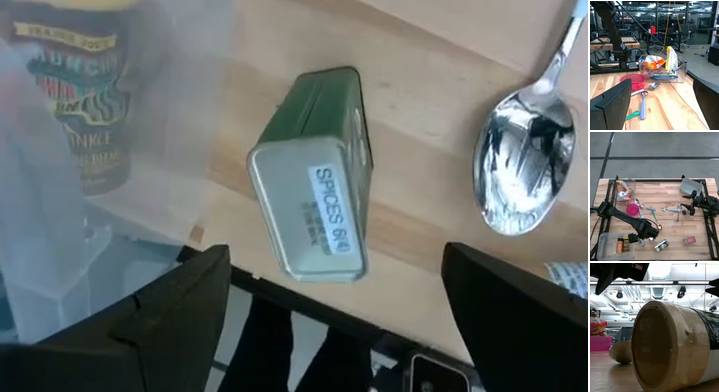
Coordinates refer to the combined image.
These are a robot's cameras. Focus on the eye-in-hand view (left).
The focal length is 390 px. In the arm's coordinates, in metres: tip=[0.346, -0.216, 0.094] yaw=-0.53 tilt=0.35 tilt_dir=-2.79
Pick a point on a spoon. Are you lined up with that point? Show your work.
Spoon: at (528, 162)
Going straight down, the gripper lands at: (349, 203)
Gap right in the image ≈ 0.069 m
Gap up in the image ≈ -0.007 m, ignoring height (the point only appears above the landing spot because of the viewpoint)
Image right, in the arm's axes = (cos(yaw), sin(yaw)) = (cos(-0.53), sin(-0.53)) = (0.863, -0.506)
Image up, in the arm's axes = (-sin(yaw), cos(yaw)) = (0.506, 0.863)
Move = gap right * image right + gap up * image up = 0.069 * (0.863, -0.506) + (-0.007) * (0.506, 0.863) = (0.056, -0.041) m
Goal = tip + move = (0.346, -0.216) + (0.056, -0.041) = (0.402, -0.257) m
Distance to move = sqrt(0.056^2 + (-0.041)^2) = 0.069 m
Lined up (within 0.02 m)? 0.069 >= 0.02, so no
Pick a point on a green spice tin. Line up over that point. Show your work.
Green spice tin: at (315, 194)
Going straight down, the gripper lands at: (349, 203)
Gap right in the image ≈ -0.011 m
Gap up in the image ≈ 0.004 m
Image right, in the arm's axes = (cos(yaw), sin(yaw)) = (cos(-0.53), sin(-0.53)) = (0.863, -0.506)
Image up, in the arm's axes = (-sin(yaw), cos(yaw)) = (0.506, 0.863)
Move = gap right * image right + gap up * image up = -0.011 * (0.863, -0.506) + 0.004 * (0.506, 0.863) = (-0.007, 0.009) m
Goal = tip + move = (0.346, -0.216) + (-0.007, 0.009) = (0.339, -0.207) m
Distance to move = sqrt((-0.007)^2 + 0.009^2) = 0.011 m
Lined up to begin with (within 0.02 m)? 0.011 < 0.02, so yes
